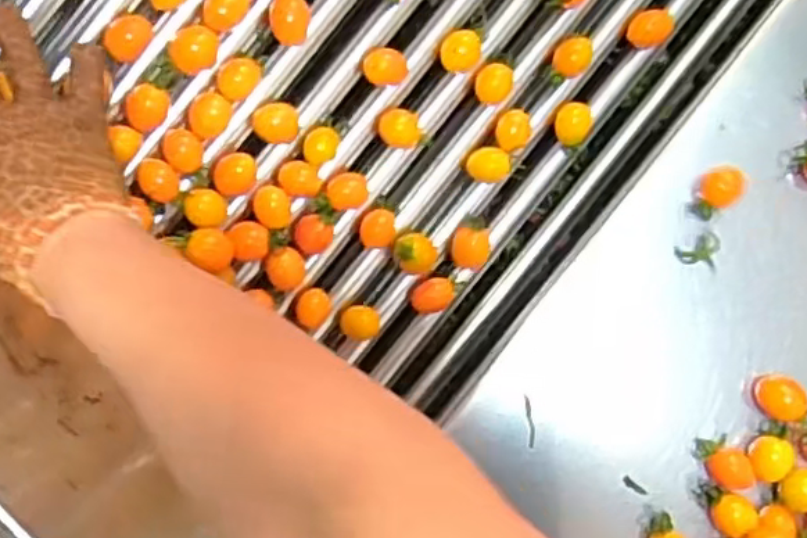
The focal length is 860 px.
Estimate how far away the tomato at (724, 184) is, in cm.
54.9
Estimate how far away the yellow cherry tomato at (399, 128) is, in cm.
55.4
